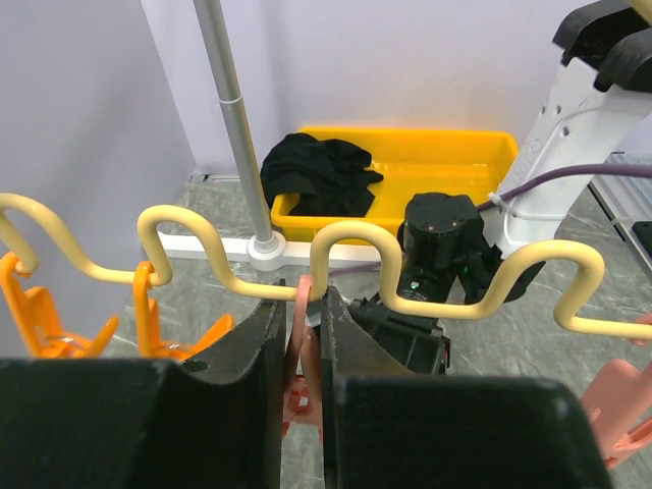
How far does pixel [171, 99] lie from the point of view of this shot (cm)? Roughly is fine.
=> 68
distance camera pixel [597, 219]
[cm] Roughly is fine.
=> 61
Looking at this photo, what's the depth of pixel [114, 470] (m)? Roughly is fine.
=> 0.03
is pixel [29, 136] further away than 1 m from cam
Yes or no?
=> no
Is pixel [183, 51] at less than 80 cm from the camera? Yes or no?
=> yes
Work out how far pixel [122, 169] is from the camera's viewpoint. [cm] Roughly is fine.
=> 55
